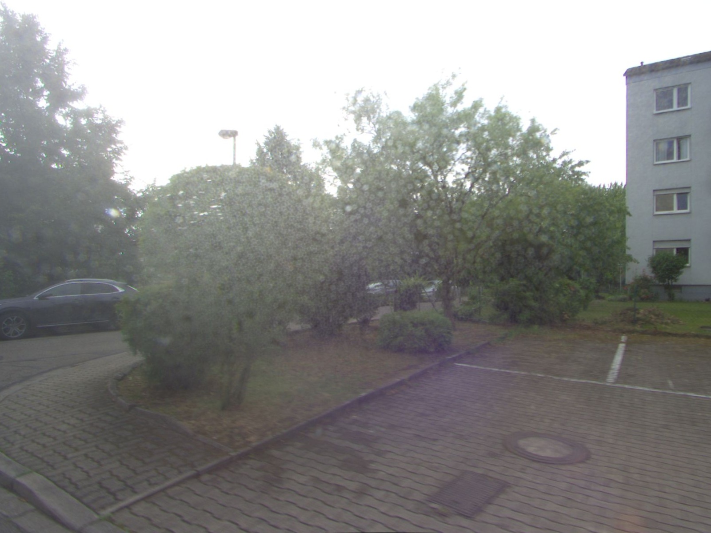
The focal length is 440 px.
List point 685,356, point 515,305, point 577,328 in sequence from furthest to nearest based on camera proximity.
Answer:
point 515,305 → point 577,328 → point 685,356

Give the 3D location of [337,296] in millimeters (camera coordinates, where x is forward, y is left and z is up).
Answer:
(10055, 405, -650)

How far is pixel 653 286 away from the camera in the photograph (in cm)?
2229

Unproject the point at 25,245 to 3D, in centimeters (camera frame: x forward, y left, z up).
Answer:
(1560, 1114, 68)

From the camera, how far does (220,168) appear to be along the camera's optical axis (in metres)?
4.27

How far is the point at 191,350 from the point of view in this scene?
18.4 feet

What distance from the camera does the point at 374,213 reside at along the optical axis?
33.5 ft

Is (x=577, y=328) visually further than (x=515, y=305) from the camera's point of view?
No

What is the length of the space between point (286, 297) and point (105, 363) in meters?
5.53

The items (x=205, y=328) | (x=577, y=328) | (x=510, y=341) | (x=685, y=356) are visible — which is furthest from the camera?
(x=577, y=328)

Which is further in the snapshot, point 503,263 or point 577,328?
point 503,263

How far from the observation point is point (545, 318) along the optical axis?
1202 centimetres

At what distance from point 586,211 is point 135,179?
66.6 feet

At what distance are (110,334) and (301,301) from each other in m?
9.07

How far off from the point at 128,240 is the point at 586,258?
19034mm

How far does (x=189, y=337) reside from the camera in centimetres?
539

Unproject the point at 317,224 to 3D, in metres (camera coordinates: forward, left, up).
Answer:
(4.50, 0.37, 0.41)

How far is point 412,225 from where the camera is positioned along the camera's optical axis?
382 inches

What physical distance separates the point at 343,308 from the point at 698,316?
11.9 meters

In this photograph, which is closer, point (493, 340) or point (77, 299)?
point (493, 340)

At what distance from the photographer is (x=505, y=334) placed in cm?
1039

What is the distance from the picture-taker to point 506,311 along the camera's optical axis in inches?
490

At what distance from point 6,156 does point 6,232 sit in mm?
3038
